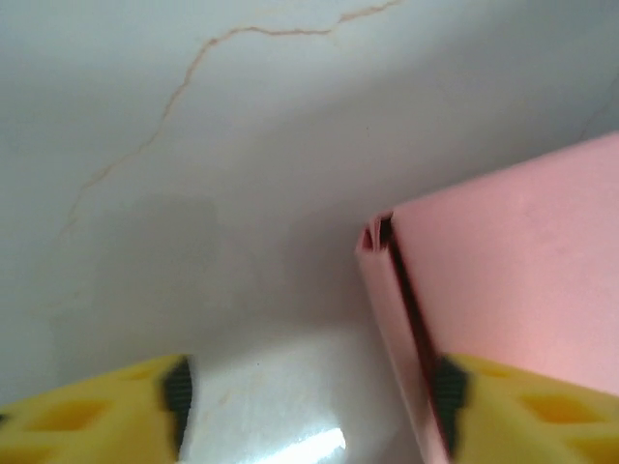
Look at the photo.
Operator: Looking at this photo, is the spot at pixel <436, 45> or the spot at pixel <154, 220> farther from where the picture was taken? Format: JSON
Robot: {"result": "spot at pixel <436, 45>"}
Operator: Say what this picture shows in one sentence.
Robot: A pink, box-like object with a folded corner rests on a pale, glossy surface with thin brownish veins, with blurry yellow and black gripper fingers at the bottom.
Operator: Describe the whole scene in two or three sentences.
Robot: A pale grey, shiny surface with thin brownish lines fills most of the view. A pink object with straight edges and a dark gap along one side sits at the right. Two blurry yellow and black gripper fingertips reach in from the bottom corners, and a bright reflection shines between them.
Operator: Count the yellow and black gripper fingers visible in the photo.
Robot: Two
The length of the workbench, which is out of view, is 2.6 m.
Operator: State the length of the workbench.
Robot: The workbench is 2.6 m long.
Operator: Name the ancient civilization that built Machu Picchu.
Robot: Machu Picchu was built by the Inca civilization.
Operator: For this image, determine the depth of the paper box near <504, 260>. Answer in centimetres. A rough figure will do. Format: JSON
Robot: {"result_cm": 12}
